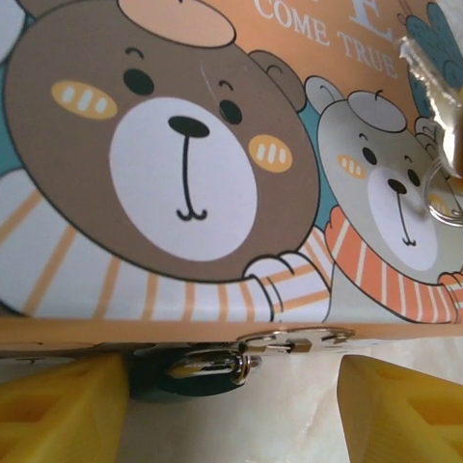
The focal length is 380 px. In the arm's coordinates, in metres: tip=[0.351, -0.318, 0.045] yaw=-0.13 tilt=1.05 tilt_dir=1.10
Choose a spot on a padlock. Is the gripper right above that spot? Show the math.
Padlock: pixel (193, 371)
Where the gripper would land: (233, 373)
Offset right in the image: about -0.012 m
Offset up in the image: about -0.002 m
Image right, in the arm's axes = (cos(yaw), sin(yaw)) = (cos(-0.13), sin(-0.13)) = (0.992, -0.130)
Image up, in the arm's axes = (-sin(yaw), cos(yaw)) = (0.130, 0.992)
Move = offset right * image right + offset up * image up = -0.012 * (0.992, -0.130) + (-0.002) * (0.130, 0.992) = (-0.012, 0.000) m
Goal = tip + move = (0.351, -0.318) + (-0.012, 0.000) = (0.339, -0.318) m
Length of the move = sqrt((-0.012)^2 + 0.000^2) = 0.012 m
Lined up (within 0.02 m)? 0.012 < 0.02, so yes
